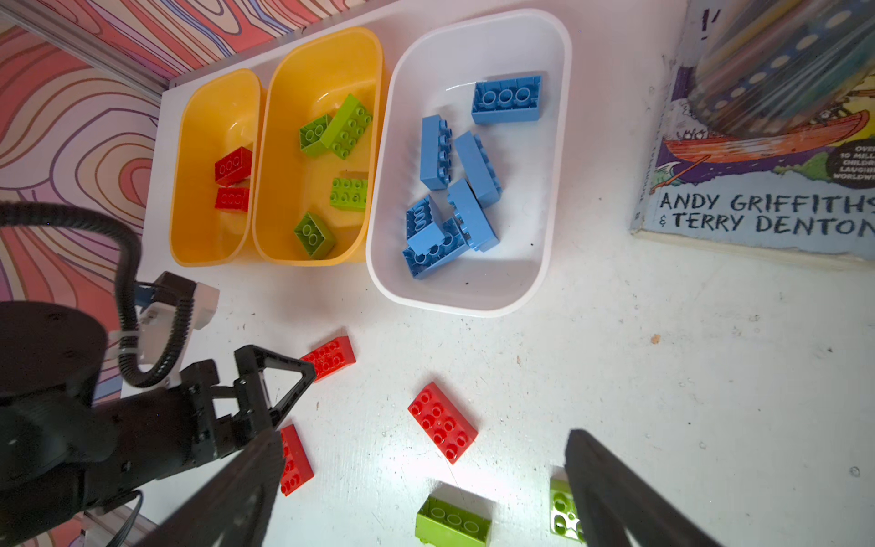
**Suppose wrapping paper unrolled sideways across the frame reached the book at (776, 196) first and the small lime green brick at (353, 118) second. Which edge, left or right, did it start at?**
Right

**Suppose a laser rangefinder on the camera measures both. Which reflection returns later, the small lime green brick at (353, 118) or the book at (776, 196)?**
The small lime green brick

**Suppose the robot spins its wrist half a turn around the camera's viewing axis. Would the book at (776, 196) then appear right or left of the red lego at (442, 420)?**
Left

